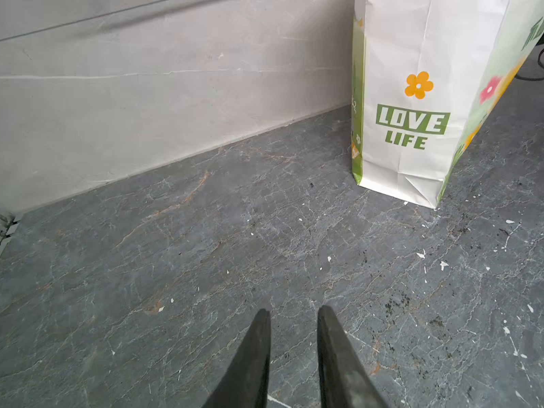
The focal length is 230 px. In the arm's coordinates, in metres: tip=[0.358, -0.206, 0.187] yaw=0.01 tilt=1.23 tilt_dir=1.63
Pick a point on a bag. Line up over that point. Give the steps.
Bag: pixel (440, 54)
Spot straight below the gripper: (316, 383)
Gap right in the image ≈ 0.134 m
Gap up in the image ≈ 0.192 m
Image right, in the arm's axes = (cos(yaw), sin(yaw)) = (cos(0.01), sin(0.01)) = (1.000, 0.010)
Image up, in the arm's axes = (-sin(yaw), cos(yaw)) = (-0.010, 1.000)
Move = gap right × image right + gap up × image up = 0.134 × (1.000, 0.010) + 0.192 × (-0.010, 1.000) = (0.132, 0.193) m
New position = tip + move = (0.358, -0.206) + (0.132, 0.193) = (0.490, -0.013) m
Distance to move = √(0.132² + 0.193²) = 0.234 m
Already lined up (within 0.02 m)? 0.234 ≥ 0.02, so no
